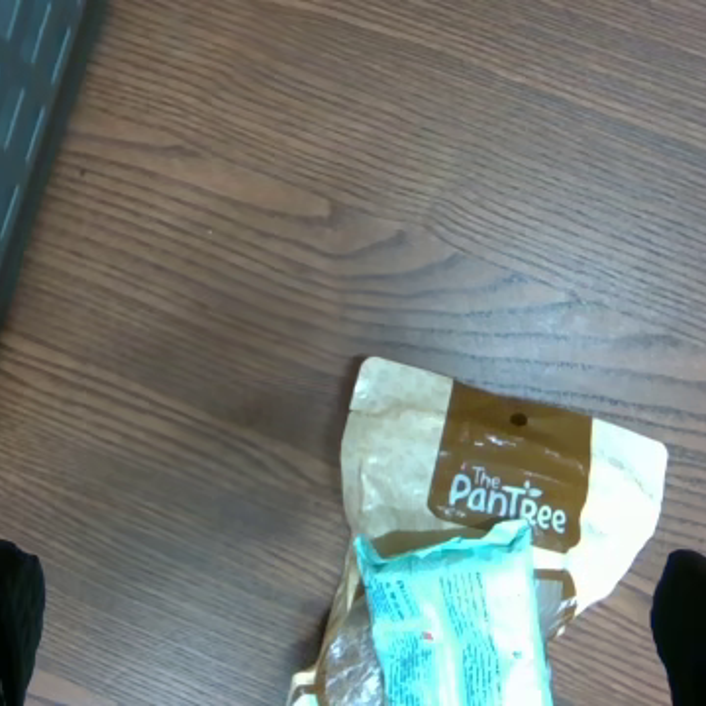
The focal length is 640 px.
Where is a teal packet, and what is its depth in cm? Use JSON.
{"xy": [452, 605], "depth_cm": 26.6}
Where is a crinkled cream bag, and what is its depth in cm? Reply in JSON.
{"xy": [465, 459], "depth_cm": 28.3}
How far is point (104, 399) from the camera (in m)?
0.33
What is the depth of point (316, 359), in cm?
32.2
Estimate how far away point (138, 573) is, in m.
0.33
